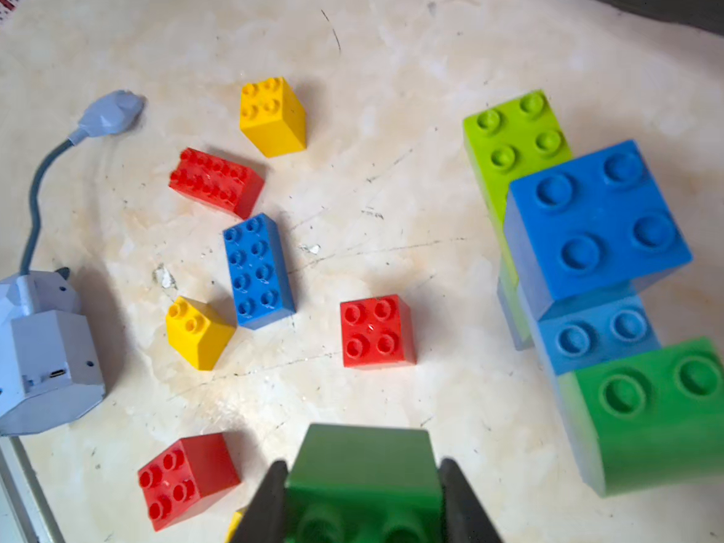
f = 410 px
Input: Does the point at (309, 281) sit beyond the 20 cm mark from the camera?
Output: yes
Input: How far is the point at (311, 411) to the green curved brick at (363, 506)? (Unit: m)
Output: I get 0.173 m.
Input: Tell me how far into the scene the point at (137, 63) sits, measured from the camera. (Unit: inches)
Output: It's roughly 14.7 in from the lens.
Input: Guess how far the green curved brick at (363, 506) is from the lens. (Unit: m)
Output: That's 0.084 m.
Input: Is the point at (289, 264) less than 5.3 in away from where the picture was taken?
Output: no
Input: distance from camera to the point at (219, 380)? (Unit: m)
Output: I'd say 0.272 m.
